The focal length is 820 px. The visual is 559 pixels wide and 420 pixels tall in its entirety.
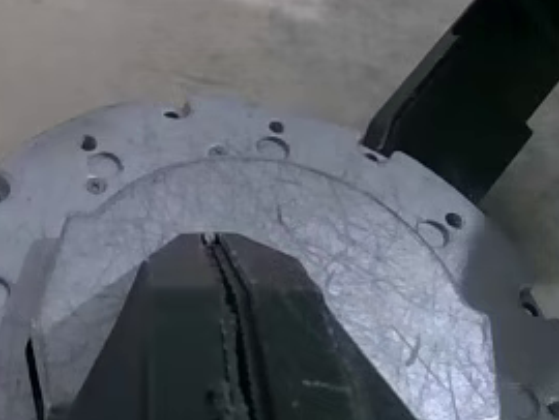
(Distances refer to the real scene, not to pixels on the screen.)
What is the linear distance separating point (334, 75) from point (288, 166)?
0.237 feet

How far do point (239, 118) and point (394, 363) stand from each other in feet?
0.158

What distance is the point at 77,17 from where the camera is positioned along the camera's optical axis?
0.611 ft

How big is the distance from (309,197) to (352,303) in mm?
18

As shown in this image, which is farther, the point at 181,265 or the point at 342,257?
the point at 342,257

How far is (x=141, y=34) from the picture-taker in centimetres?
18.8

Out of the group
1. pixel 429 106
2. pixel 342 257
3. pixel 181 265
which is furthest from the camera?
pixel 429 106

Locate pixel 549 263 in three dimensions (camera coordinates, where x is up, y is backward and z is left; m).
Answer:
(-0.011, -0.183, -0.056)

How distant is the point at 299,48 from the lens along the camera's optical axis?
0.648 feet

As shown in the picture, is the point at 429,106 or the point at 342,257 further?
the point at 429,106

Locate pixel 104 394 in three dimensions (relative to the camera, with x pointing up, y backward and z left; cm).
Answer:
(-1.6, -6.7, 1.5)

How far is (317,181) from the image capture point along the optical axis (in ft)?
0.416

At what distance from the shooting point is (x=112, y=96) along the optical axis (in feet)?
0.571

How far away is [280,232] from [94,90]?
7.4cm

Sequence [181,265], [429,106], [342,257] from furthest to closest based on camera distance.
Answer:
[429,106]
[342,257]
[181,265]

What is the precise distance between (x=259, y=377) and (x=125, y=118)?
0.073 meters

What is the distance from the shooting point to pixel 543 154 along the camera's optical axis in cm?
20.4

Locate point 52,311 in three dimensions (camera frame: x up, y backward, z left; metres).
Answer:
(-0.013, -0.100, 0.029)

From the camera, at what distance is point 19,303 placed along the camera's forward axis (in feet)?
0.348

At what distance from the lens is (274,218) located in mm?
120

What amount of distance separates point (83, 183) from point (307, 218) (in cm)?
3.4

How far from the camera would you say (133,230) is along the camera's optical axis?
4.42 inches
